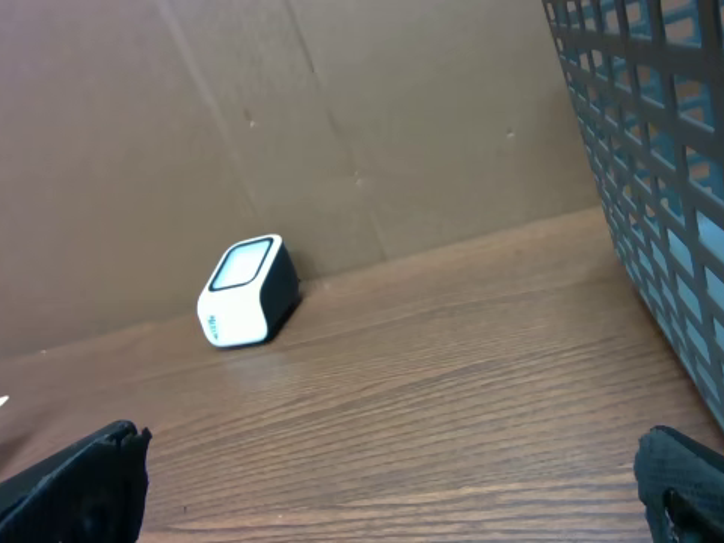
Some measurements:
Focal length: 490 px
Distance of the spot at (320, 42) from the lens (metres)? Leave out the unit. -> 0.551
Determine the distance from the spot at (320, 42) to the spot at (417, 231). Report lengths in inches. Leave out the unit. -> 9.9
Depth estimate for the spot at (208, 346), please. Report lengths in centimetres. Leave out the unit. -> 63.1
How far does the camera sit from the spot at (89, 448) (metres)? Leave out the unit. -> 0.081
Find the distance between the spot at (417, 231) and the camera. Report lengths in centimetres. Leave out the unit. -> 63.6
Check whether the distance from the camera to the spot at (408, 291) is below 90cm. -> Yes.
